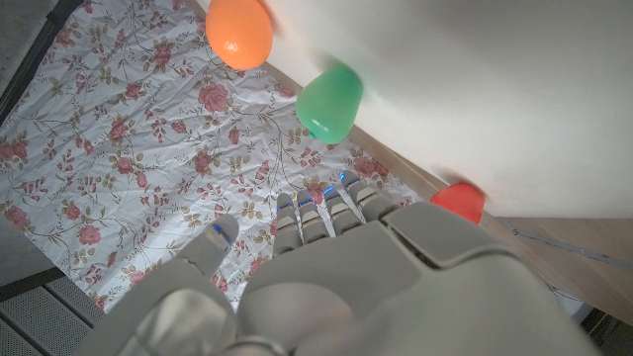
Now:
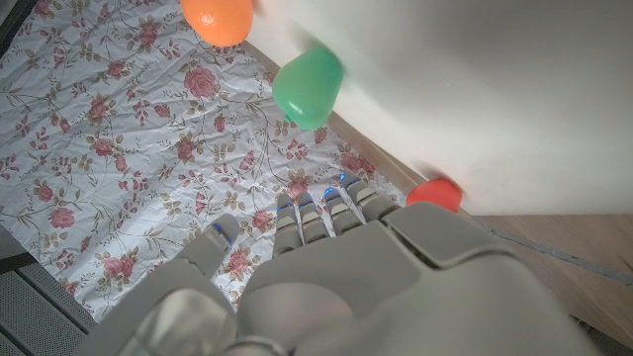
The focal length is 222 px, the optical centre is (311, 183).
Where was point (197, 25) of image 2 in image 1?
[222, 52]
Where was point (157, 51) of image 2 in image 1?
[172, 71]
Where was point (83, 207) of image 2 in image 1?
[108, 223]
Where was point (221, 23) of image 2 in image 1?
[244, 49]
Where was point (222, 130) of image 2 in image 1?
[236, 142]
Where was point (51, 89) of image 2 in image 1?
[75, 113]
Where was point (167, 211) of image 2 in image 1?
[188, 223]
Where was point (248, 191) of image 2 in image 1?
[265, 200]
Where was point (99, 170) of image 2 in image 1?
[122, 188]
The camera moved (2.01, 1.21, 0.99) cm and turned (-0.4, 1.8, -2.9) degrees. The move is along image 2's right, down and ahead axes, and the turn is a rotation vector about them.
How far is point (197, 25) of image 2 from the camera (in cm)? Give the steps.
Same point in image 1: (222, 52)
Lens distortion: small, but non-square pixels can throw off triangulation
Estimated depth: about 23.8 cm
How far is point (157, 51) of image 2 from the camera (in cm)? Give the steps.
Same point in image 1: (172, 71)
Lens distortion: small, but non-square pixels can throw off triangulation
Estimated depth: about 60.1 cm
